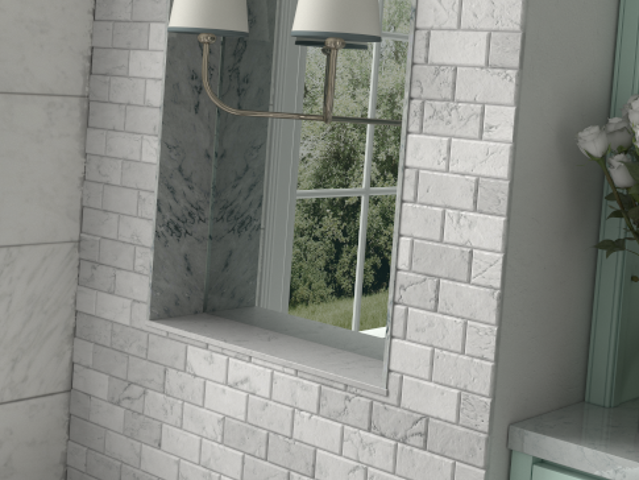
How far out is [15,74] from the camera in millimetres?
2704

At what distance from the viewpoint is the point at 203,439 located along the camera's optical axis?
2.68 metres

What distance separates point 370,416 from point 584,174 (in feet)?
2.10

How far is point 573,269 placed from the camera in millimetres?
2377

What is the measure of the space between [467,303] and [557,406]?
0.35 metres

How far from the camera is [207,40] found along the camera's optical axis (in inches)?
100

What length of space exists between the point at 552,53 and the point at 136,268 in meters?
1.14

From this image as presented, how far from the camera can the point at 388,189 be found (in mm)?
2538

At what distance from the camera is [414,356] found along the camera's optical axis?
90.4 inches

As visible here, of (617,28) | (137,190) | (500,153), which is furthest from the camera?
(137,190)

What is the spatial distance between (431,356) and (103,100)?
3.61 ft

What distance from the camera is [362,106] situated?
257cm

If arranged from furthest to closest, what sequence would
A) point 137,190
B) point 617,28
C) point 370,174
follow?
1. point 137,190
2. point 370,174
3. point 617,28

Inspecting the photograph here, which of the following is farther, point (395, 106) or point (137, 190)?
point (137, 190)

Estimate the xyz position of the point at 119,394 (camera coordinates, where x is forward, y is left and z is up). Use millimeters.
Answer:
(2864, 491, -378)

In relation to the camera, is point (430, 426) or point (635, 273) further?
point (635, 273)

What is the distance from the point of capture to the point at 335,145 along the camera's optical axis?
2624 millimetres

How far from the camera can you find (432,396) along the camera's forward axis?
7.46 feet

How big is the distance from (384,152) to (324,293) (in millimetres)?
360

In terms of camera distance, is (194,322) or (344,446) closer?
(344,446)

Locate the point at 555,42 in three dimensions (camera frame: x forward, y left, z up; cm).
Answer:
(220, -44, 37)

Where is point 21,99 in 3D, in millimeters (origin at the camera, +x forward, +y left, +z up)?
(2729, 710, 334)

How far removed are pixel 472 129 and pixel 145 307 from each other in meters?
0.99
